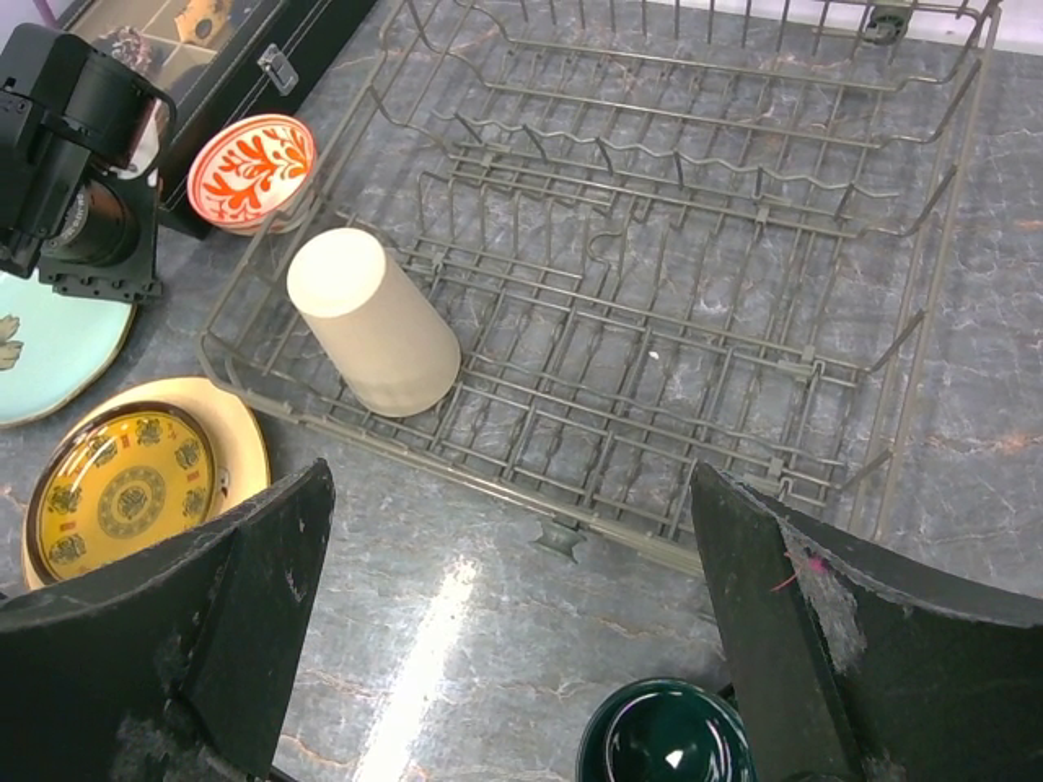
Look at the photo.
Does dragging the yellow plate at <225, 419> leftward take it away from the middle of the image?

yes

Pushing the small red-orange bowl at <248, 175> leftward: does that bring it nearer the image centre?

no

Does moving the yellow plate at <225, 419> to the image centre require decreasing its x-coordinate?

no

